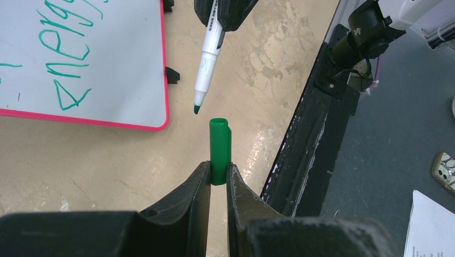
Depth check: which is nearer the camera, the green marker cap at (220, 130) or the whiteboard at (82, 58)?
green marker cap

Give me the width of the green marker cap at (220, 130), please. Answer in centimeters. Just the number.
1.2

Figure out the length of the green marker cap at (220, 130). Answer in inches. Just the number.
1.6

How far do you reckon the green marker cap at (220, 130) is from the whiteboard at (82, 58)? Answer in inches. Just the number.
9.7

